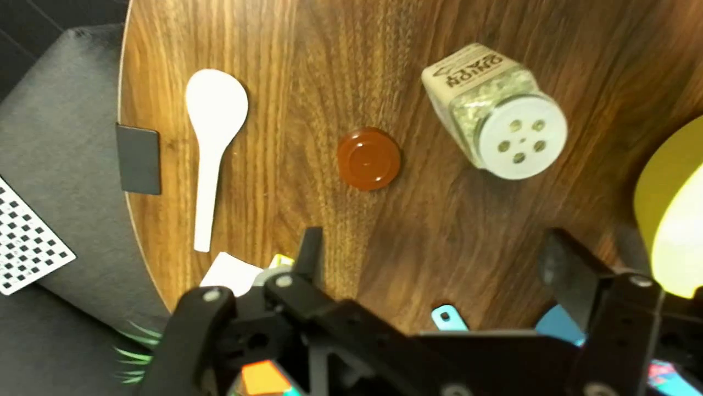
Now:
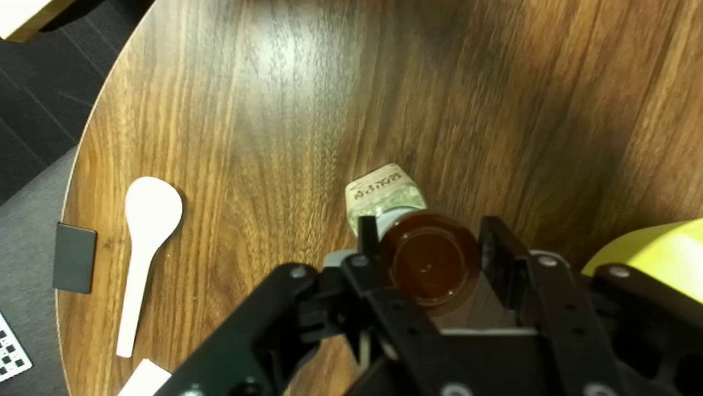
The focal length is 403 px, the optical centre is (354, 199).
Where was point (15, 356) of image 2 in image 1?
[57, 249]
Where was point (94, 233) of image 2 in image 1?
[156, 133]
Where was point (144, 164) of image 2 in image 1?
[199, 54]
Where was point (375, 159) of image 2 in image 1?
[453, 38]
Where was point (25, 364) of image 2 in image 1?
[69, 256]
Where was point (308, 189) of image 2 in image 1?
[379, 76]
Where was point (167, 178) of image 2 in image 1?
[226, 69]
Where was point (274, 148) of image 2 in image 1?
[342, 30]
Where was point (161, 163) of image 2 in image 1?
[218, 52]
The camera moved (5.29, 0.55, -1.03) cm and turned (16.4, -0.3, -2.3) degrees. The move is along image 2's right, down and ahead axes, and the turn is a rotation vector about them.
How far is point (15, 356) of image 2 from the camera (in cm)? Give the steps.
Same point in image 1: (57, 249)
Lens distortion: small
Corrected for the turn = (57, 249) rotated by (-16.4, 0.3, 2.3) degrees = (33, 360)
Disparity in x = 33 − 15 = 18 px
Pixels from centre = 33 − 354 = -321 px
Depth = (focal length × move right − pixels from centre × move ahead) ÷ disparity = (403 × 5.29 − (-321) × (-1.03)) ÷ 18 = (2131.87 − 330.63) ÷ 18 = 1801.24 ÷ 18 = 100.1 cm
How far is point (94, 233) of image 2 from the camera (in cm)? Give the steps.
Same point in image 1: (156, 133)
Lens distortion: small
Corrected for the turn = (156, 133) rotated by (-16.4, 0.3, 2.3) degrees = (161, 241)
Disparity in x = 161 − 94 = 67 px
Pixels from centre = 161 − 354 = -193 px
Depth = (focal length × move right − pixels from centre × move ahead) ÷ disparity = (403 × 5.29 − (-193) × (-1.03)) ÷ 67 = (2131.87 − 198.79) ÷ 67 = 1933.08 ÷ 67 = 28.9 cm
